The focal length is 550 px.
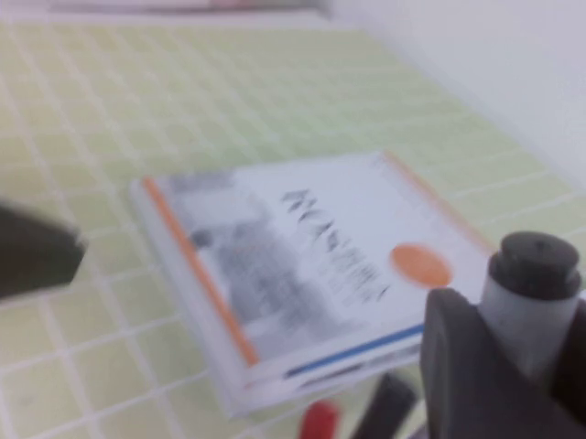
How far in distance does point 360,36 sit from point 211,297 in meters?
0.722

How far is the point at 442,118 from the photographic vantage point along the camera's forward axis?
2.510ft

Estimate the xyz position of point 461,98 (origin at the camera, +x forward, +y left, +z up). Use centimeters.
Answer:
(82.8, -26.1, 19.0)

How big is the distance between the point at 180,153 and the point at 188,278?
7.82 inches

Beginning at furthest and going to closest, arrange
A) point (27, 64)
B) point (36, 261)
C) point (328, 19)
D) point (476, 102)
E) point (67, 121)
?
1. point (328, 19)
2. point (476, 102)
3. point (27, 64)
4. point (67, 121)
5. point (36, 261)

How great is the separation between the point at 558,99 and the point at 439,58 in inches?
8.10

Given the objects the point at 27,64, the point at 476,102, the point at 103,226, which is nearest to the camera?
the point at 103,226

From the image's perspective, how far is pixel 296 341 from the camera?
0.346 metres

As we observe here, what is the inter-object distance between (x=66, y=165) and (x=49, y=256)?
286 millimetres

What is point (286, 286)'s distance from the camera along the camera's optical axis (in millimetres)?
380

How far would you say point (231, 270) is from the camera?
37.9 cm

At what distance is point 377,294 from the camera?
0.399 metres

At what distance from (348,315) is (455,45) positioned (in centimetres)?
59.6

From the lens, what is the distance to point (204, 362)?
14.06 inches

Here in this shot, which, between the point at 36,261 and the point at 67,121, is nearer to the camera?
the point at 36,261

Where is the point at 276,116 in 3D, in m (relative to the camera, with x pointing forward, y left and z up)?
(0.647, 0.011, 0.128)

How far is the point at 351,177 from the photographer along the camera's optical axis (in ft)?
1.681

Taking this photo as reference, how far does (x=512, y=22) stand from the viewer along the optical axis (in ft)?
2.444

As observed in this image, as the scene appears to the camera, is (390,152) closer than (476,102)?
Yes

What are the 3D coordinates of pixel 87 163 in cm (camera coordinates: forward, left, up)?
(48.6, 17.3, 5.5)

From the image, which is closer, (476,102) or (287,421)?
(287,421)

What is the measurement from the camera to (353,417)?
35.6cm

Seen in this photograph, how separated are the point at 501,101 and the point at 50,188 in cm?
60.6
